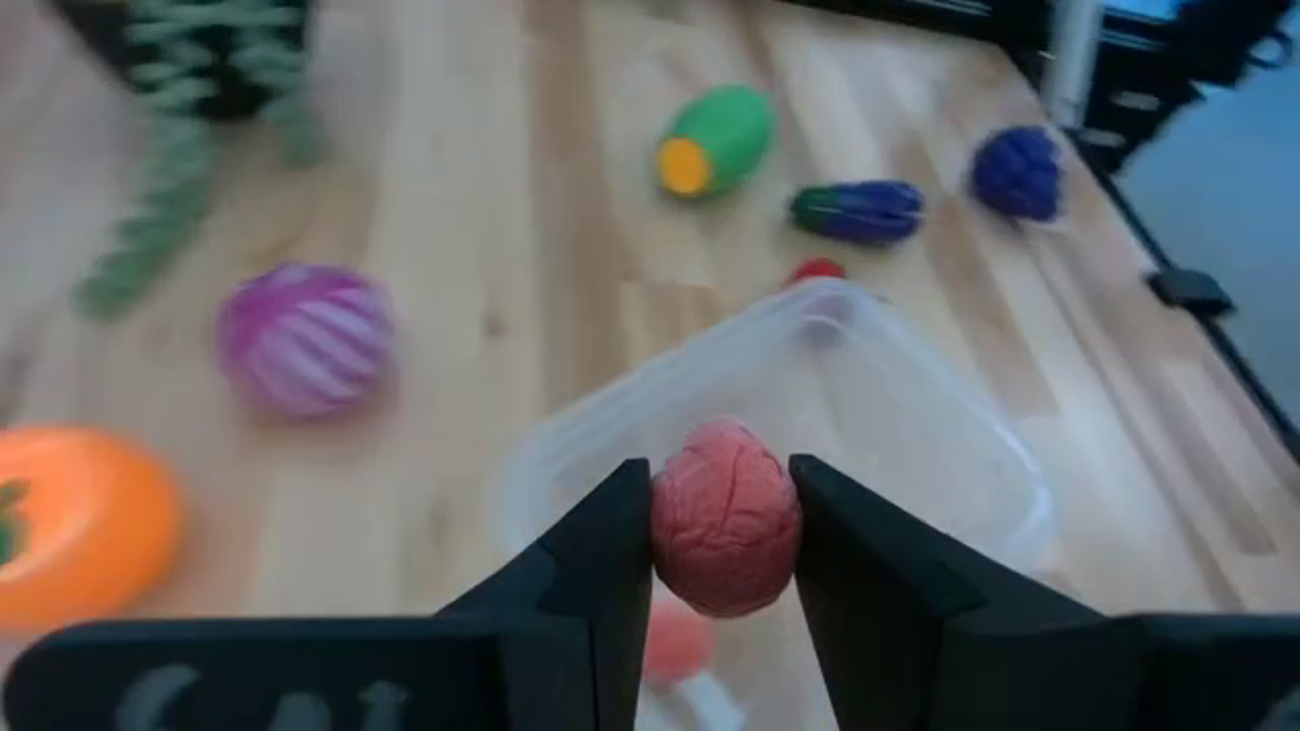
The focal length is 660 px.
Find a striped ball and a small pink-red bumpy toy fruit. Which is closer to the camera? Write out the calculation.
Striped ball: at (305, 325), depth ≈ 20.5 cm
Small pink-red bumpy toy fruit: at (724, 498), depth ≈ 8.9 cm
Compare the depths: 8.9 < 20.5
Closer to the camera: small pink-red bumpy toy fruit
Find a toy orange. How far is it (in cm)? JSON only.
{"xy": [88, 490], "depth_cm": 16.4}
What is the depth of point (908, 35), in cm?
53.1
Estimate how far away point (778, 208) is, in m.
0.366
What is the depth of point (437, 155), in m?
0.325
